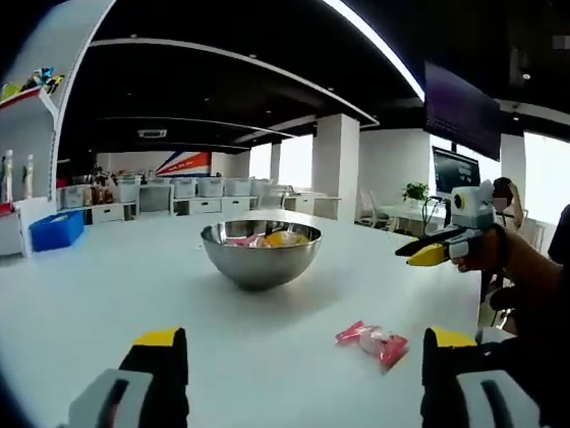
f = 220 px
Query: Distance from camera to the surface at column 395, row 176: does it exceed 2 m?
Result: Yes.
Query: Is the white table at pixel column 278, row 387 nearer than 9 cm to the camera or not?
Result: No.
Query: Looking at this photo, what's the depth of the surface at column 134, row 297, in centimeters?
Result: About 26.1 cm.
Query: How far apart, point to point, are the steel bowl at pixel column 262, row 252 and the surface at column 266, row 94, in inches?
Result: About 167.5 in.
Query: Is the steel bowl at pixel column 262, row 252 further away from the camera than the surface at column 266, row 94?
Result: No.
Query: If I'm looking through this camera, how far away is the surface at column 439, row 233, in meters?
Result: About 0.294 m.
